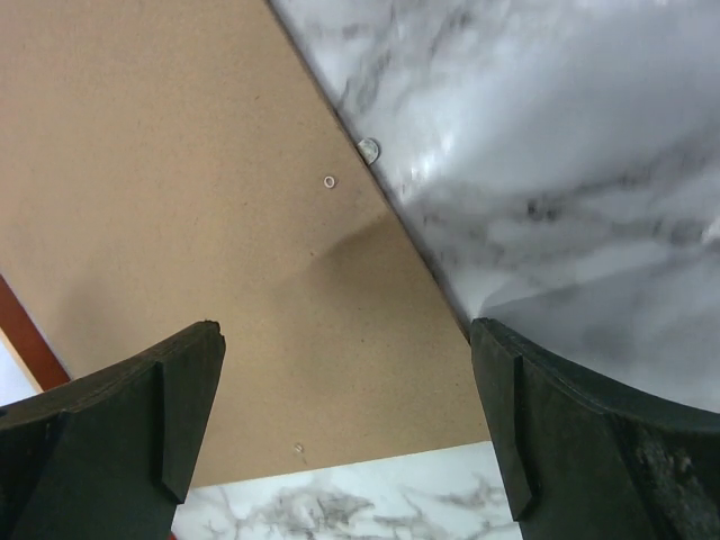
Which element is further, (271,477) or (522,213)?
(271,477)

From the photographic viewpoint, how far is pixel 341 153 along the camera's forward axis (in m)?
0.152

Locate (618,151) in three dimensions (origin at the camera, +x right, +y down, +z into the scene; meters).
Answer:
(0.067, -0.032, 0.115)

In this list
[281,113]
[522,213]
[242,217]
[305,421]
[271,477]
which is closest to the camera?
[522,213]

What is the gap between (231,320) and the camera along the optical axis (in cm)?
21.8

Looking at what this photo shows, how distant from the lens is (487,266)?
0.144m

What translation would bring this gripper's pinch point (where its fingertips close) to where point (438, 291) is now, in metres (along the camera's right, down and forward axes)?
(0.032, -0.013, 0.006)

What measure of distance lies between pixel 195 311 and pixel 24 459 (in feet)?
0.560

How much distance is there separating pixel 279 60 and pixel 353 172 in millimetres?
46

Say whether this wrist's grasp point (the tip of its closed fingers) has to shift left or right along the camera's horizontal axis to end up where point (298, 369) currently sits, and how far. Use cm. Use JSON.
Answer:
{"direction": "left", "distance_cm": 2.5}

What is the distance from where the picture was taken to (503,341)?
0.119 meters

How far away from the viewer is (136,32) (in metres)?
0.174

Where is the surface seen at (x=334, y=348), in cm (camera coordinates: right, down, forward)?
(-1.2, 3.3, 19.3)

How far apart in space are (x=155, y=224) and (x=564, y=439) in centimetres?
20.2

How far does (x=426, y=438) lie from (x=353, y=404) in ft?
0.120

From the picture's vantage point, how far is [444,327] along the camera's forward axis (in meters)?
0.159

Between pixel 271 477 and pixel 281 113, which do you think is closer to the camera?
pixel 281 113

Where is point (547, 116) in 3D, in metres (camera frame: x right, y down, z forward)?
(0.050, -0.043, 0.120)

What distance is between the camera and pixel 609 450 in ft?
0.219

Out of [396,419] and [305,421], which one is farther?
[305,421]

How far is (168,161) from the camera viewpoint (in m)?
0.195

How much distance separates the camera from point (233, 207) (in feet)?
0.614

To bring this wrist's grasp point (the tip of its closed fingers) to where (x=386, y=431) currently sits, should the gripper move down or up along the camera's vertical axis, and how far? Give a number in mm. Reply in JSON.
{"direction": "down", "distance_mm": 51}

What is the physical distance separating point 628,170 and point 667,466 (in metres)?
0.086

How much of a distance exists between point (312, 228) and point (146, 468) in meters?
0.100

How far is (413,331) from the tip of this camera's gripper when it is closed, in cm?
3.1

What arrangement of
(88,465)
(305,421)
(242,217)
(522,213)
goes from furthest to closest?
(305,421), (242,217), (522,213), (88,465)
